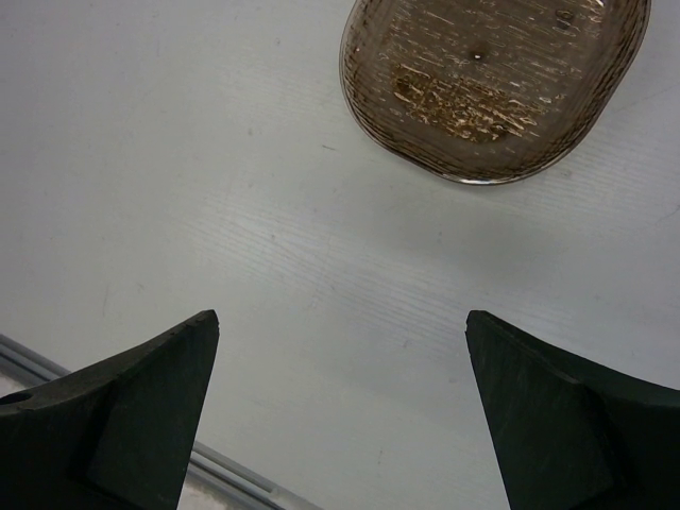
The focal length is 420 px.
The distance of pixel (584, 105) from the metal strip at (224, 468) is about thirty-seven centimetres.
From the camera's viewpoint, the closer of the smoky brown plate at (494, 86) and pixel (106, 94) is the smoky brown plate at (494, 86).
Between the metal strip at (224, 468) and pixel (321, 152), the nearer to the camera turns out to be pixel (321, 152).
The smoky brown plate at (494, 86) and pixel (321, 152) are twelve centimetres apart.
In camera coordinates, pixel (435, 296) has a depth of twenty-eight centimetres.
